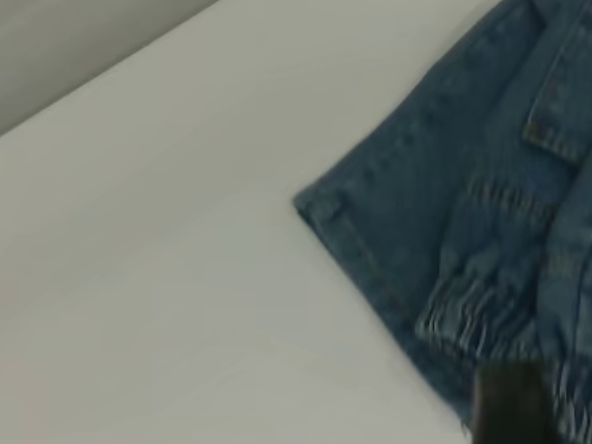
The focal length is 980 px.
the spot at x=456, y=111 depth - 0.617 m
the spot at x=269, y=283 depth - 0.623 m
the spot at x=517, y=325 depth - 0.537 m
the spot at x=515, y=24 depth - 0.608 m
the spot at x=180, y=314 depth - 0.627 m
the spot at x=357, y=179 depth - 0.624 m
